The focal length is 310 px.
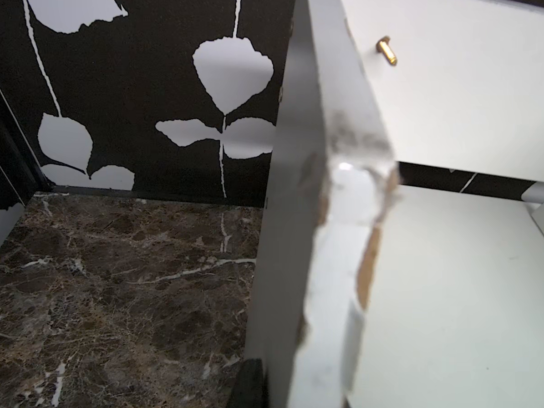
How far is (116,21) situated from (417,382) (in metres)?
0.41

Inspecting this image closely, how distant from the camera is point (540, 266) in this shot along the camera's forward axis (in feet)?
0.60

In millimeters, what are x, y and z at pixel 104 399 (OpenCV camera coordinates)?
(-172, 189, 329)

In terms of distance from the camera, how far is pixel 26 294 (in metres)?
0.39

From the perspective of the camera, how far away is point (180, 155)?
481mm

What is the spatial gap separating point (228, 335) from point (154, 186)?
267 millimetres

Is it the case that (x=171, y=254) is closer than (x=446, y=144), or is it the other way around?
(x=446, y=144)

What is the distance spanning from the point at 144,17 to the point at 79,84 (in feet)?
0.41

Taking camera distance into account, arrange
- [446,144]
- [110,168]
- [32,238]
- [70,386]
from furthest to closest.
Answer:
[110,168], [32,238], [70,386], [446,144]

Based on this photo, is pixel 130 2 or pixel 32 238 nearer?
pixel 130 2

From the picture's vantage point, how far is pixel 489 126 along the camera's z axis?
16.3 centimetres

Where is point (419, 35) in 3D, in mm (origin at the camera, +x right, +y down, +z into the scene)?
(67, -71, 133)

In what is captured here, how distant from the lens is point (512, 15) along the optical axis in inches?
5.03

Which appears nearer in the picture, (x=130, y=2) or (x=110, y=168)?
(x=130, y=2)

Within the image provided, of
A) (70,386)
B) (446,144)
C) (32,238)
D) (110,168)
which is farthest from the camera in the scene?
(110,168)

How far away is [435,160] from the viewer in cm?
18.0

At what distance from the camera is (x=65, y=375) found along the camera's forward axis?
33.9 cm

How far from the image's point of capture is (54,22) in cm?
35.0

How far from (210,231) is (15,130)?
11.54 inches

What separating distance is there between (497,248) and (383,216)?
196 millimetres

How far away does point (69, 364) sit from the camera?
1.134ft

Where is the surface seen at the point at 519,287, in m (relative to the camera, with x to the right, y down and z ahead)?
(0.144, 0.045, 0.171)

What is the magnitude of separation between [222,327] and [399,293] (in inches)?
11.05
